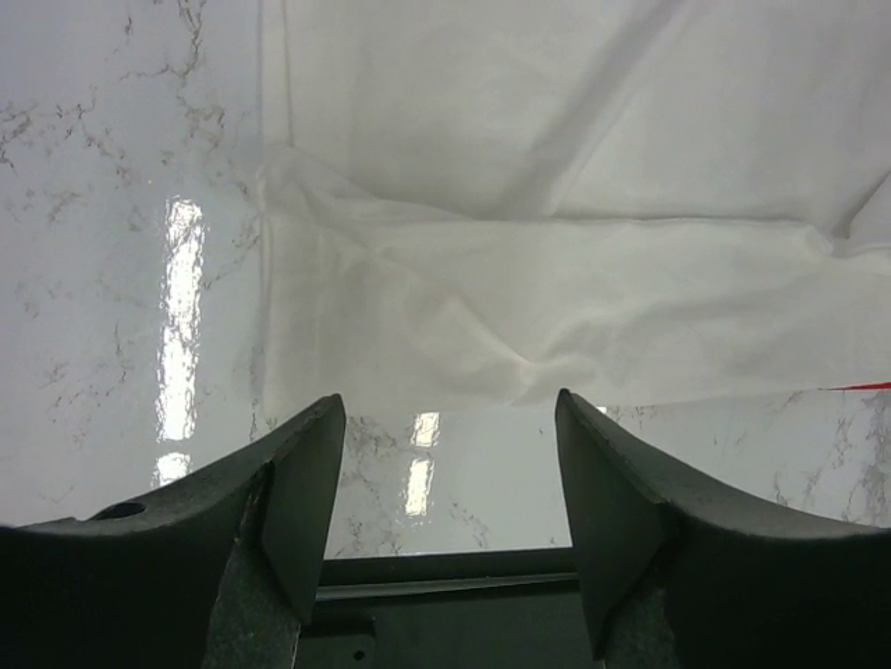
Q1. How far must I translate sideways so my jaws align with the cloth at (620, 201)?
A1. right: 100 mm

Q2. In the approach direction, what's the distance between the fingertips and the cloth?
A2. approximately 182 mm

